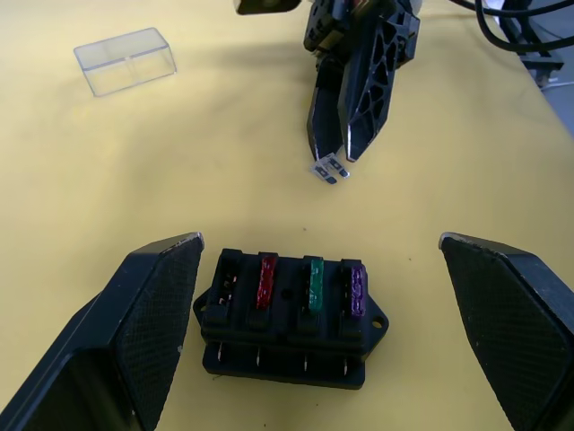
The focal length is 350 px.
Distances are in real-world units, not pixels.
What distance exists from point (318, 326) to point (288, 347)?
0.01 meters

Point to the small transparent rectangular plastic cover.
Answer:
(125,62)

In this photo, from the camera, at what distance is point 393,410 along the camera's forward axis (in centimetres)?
13.0

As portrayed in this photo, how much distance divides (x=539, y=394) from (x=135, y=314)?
7.5cm

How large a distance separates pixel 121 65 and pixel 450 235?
0.28 meters

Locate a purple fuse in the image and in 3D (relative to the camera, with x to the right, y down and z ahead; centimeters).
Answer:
[356,288], at (2.4, 2.5, 12.1)

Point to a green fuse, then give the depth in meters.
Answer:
[314, 282], 0.123 meters

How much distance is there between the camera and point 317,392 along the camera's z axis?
135 millimetres

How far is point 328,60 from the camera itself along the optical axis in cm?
21.9

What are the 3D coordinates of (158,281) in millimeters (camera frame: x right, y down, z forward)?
(-26, 13, 71)

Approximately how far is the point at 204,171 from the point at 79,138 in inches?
3.69

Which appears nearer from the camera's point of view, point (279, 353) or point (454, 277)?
point (454, 277)

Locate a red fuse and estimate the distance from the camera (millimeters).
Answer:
(266,277), 127 millimeters

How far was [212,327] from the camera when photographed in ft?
0.40

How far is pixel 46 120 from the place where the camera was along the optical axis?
9.50 inches

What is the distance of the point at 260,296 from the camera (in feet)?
0.40

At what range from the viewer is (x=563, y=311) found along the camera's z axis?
0.06 meters

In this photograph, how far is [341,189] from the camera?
0.20 m

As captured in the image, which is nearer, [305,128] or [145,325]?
[145,325]

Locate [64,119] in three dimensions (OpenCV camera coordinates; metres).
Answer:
(-0.153, -0.066, 0.241)
